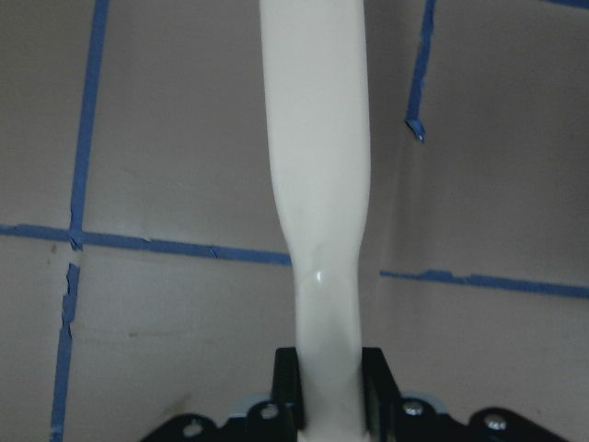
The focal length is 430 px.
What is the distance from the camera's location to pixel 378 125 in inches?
13.09

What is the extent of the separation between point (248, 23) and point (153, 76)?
3.20 inches

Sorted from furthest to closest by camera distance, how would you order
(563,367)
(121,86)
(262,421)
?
(563,367) > (121,86) > (262,421)

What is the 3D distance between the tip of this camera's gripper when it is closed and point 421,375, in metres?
0.223

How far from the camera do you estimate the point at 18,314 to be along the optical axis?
0.324 m

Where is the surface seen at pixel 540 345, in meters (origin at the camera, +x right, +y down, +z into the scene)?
(0.205, 0.105, 0.358)

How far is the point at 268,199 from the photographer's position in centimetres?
33.2

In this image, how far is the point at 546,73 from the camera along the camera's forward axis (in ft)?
1.114

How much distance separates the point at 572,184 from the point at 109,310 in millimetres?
383

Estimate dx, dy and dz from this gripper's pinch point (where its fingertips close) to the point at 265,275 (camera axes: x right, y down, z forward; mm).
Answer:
(-36, -15, 176)

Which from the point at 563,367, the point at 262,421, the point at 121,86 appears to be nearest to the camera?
the point at 262,421

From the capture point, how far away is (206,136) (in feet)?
1.066

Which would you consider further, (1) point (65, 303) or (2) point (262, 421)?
(1) point (65, 303)

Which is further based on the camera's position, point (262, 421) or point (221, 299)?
point (221, 299)

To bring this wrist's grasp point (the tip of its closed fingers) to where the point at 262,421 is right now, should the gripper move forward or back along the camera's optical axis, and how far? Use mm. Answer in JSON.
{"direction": "back", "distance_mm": 51}

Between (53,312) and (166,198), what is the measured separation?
0.122 meters

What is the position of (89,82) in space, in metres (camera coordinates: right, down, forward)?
(-0.153, -0.102, 0.315)

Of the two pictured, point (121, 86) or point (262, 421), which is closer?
point (262, 421)

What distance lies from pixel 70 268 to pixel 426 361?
0.290 meters

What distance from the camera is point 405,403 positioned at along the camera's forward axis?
4.55 inches

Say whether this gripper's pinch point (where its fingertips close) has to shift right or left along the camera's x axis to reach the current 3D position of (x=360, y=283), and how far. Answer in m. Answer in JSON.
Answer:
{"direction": "right", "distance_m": 0.039}

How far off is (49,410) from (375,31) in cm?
38.6

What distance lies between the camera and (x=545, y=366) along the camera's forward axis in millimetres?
359

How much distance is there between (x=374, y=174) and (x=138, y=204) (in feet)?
0.599

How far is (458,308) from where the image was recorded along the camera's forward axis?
0.349 meters

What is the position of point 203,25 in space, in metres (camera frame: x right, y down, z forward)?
(-0.069, -0.146, 0.318)

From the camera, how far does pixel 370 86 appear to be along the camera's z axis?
1.082 ft
